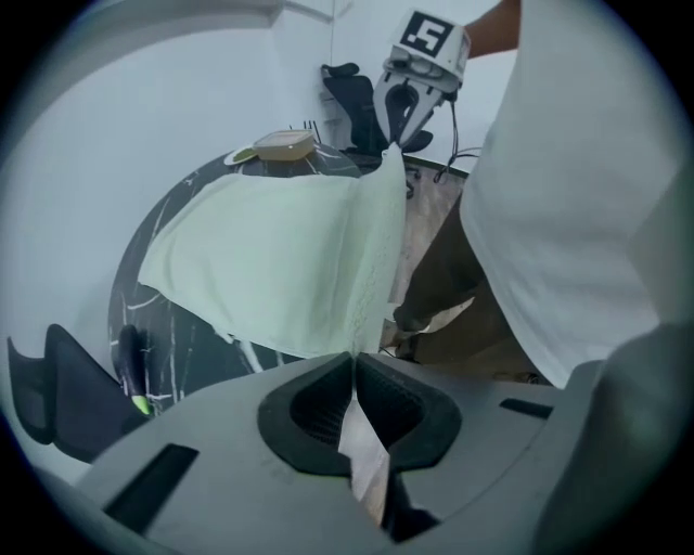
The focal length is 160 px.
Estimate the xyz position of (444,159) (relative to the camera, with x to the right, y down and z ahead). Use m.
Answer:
(1.014, -1.259, 1.401)

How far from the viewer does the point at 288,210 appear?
24.7cm

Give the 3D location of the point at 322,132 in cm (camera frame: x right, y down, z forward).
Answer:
(-24.5, -128.9, 117.7)

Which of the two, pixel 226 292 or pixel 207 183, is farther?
pixel 207 183

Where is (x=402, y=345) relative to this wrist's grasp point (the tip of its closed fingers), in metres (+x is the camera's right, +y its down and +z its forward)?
(0.244, 0.277, 0.616)

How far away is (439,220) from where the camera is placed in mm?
1174

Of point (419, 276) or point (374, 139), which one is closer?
point (419, 276)

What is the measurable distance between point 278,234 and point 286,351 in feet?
0.533

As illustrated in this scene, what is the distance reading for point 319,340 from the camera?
16.9 cm

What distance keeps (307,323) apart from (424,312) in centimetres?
50.1

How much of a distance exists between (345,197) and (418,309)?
47.5cm

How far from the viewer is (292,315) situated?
0.179m

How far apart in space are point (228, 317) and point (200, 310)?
0.059m

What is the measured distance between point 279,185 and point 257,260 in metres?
0.168

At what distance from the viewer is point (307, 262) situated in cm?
20.6

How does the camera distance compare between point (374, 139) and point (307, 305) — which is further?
point (374, 139)

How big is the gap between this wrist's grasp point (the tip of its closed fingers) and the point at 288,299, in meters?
0.114

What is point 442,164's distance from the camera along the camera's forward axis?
4.731 feet

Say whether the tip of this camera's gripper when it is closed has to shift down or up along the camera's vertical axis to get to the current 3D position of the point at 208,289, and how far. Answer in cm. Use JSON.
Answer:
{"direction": "up", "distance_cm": 3.4}

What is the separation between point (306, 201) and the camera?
0.833 feet

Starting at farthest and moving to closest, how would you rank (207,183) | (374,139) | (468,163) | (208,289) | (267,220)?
(468,163)
(374,139)
(207,183)
(267,220)
(208,289)

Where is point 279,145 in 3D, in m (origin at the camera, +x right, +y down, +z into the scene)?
(-0.172, -0.317, 0.316)

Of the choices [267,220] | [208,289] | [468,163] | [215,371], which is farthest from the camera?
[468,163]

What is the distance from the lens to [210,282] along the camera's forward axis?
0.197 meters

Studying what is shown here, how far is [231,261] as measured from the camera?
0.211 m

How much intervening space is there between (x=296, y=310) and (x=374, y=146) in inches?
53.94

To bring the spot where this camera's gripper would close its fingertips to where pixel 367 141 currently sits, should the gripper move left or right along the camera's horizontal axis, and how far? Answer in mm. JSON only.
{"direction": "right", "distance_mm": 123}
